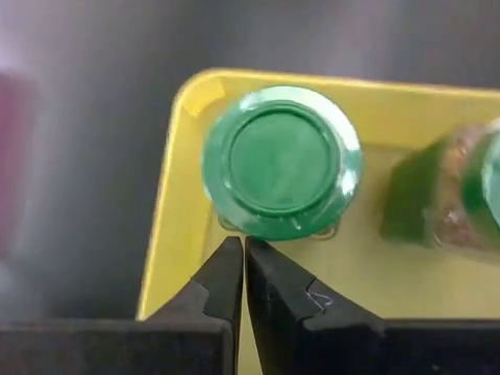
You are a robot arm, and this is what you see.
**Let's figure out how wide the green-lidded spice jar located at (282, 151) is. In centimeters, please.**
Best guess: 4.3 centimeters.

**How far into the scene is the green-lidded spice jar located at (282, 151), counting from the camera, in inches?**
Roughly 3.5 inches.

